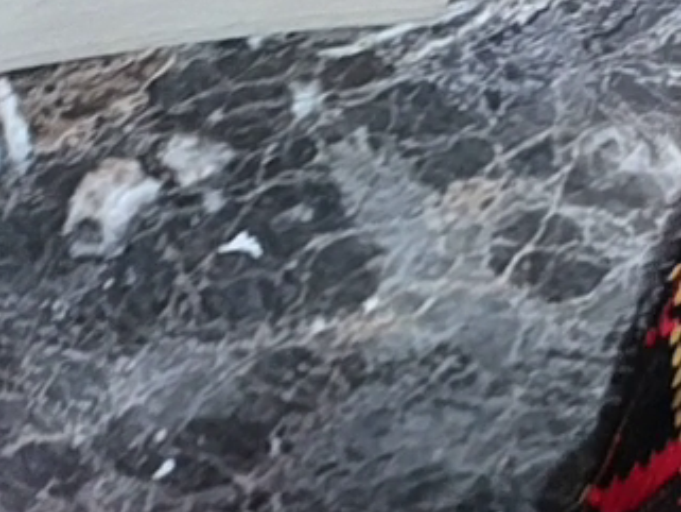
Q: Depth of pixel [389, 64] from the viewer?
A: 4.6 inches
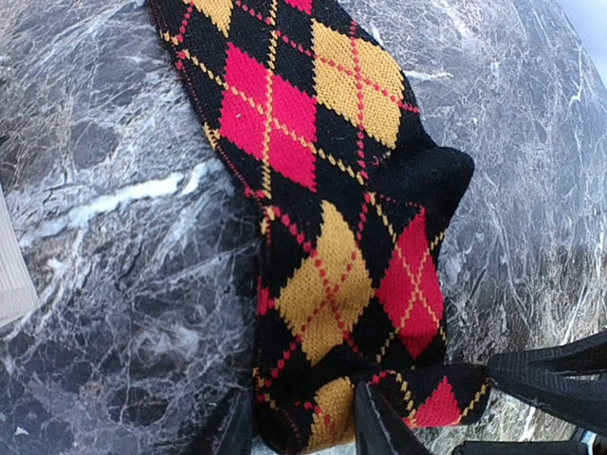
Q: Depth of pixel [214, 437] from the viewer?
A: 2.5 inches
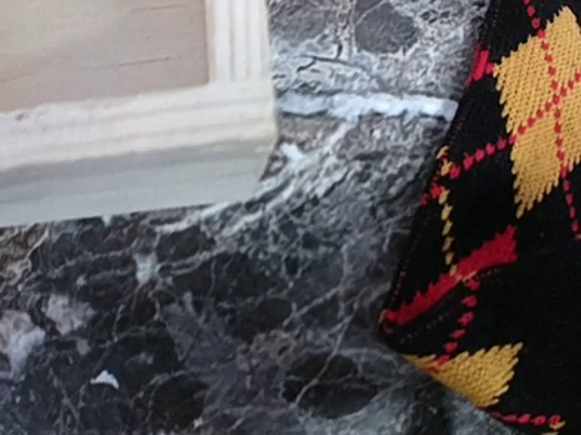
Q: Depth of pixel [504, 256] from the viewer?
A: 4.2 inches
